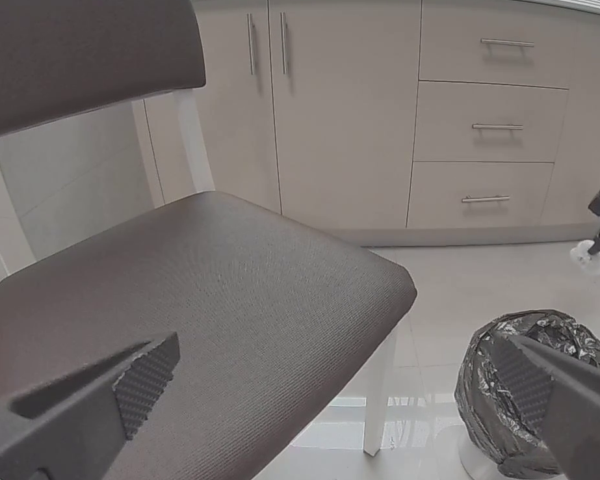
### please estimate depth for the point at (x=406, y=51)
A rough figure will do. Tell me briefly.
Somewhere near 70 cm.

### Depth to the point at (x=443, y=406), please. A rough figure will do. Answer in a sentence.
The camera is 64 cm from the point at (x=443, y=406).

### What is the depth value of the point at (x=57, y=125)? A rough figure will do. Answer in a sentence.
That's 61 cm.

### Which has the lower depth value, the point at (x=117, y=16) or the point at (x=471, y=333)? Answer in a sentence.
That's the point at (x=117, y=16).

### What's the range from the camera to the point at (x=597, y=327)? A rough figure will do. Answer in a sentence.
The depth is 71 cm.

